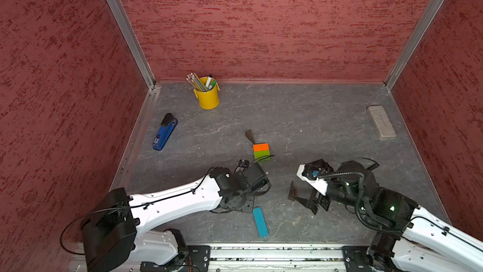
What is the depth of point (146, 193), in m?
0.473
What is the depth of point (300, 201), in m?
0.662
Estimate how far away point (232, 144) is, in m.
1.017
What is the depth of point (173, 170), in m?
0.945
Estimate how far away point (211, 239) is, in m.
0.795
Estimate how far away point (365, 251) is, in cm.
76.7
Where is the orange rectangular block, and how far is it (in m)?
(259, 146), 0.977 m
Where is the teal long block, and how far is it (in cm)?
(258, 213), 83.4 cm
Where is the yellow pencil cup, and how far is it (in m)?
(208, 100), 1.109 m
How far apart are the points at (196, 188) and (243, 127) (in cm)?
55.6
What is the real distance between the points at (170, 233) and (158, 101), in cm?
66.5
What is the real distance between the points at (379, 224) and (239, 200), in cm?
31.2
